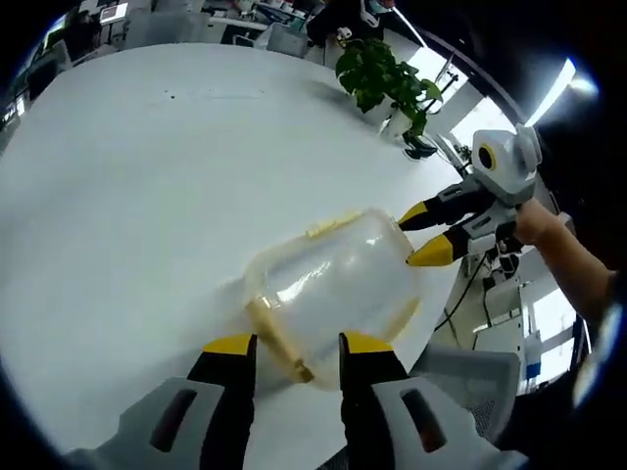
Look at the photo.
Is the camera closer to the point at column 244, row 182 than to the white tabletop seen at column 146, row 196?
Nope
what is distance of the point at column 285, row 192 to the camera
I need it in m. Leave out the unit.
0.271
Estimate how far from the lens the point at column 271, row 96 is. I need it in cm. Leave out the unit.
40.4
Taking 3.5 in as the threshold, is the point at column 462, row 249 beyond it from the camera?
Yep
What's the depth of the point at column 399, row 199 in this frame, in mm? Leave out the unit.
426
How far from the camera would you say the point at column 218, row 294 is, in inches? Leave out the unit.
6.8
